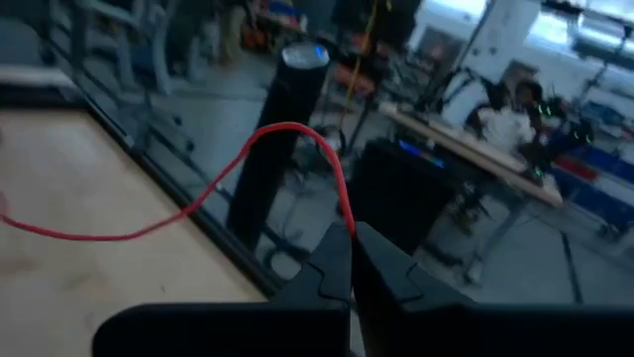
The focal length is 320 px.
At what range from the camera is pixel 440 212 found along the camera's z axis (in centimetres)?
188.2

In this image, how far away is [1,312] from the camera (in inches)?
10.61

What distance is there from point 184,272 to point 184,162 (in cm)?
190.9

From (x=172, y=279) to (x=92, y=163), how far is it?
25.2cm

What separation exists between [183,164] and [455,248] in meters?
2.048

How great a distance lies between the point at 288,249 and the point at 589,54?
4.065 meters

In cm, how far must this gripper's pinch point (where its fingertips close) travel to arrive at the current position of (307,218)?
195.8

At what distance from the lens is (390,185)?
1988mm

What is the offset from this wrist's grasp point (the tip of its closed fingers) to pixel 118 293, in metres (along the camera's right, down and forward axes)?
(-0.214, 0.096, 0.214)

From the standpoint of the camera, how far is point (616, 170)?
12.512 ft

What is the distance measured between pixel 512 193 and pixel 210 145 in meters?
2.226

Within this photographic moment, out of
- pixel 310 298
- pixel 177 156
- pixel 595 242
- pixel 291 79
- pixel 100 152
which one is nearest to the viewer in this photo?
pixel 310 298

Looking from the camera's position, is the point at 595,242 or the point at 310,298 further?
the point at 595,242

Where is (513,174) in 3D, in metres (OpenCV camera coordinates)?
(1.164, -0.035, 1.920)

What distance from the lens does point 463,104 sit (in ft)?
9.119

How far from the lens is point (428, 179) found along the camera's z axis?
1873 millimetres

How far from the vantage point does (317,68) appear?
0.886 metres

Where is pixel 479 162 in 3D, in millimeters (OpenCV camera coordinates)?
(1000, -111, 2001)

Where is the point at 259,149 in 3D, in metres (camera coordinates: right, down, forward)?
(-0.187, -0.094, 0.991)

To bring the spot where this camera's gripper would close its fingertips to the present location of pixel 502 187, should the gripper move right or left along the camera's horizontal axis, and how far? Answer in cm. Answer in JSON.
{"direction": "right", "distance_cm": 126.2}

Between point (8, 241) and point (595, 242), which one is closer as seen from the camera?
point (8, 241)

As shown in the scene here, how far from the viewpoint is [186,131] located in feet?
8.273

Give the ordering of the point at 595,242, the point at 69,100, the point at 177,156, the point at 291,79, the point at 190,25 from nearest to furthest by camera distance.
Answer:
the point at 69,100
the point at 291,79
the point at 190,25
the point at 177,156
the point at 595,242

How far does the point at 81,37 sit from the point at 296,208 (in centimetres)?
179.8

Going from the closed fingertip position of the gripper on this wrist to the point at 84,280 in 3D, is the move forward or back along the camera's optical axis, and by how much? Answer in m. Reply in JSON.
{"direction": "forward", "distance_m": 0.211}

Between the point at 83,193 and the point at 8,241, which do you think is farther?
the point at 83,193

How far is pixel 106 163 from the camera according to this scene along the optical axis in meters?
0.492
